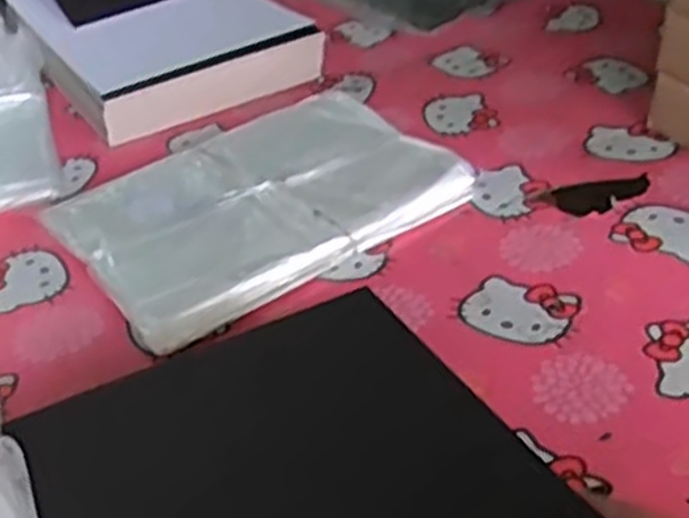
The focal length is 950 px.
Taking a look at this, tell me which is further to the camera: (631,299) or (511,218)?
(511,218)

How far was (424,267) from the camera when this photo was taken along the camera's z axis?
0.780 metres

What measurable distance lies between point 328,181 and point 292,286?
0.130 m

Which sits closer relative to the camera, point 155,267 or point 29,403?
point 29,403

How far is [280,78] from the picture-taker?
1.053 meters

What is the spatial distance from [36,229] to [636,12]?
772mm

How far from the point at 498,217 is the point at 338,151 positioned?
163 millimetres

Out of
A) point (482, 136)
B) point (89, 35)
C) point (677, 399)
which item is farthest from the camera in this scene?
point (89, 35)

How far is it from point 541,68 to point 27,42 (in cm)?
61.5

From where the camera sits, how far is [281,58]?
1.044 meters

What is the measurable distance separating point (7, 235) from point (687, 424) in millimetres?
580

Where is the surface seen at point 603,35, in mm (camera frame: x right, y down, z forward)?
(313, -270, 1150)

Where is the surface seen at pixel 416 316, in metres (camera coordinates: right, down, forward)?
(0.054, 0.043, 0.726)

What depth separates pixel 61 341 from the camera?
72.7 cm

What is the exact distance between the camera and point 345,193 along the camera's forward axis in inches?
32.68

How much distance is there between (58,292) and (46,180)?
18.1 cm

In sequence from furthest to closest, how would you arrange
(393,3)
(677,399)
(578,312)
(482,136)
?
(393,3)
(482,136)
(578,312)
(677,399)

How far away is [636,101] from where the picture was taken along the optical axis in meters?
0.991

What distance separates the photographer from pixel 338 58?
44.44 inches

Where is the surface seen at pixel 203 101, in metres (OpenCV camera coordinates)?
(-0.152, -0.171, 1.025)

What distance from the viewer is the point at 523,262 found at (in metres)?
0.775

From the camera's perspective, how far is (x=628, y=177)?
0.875m
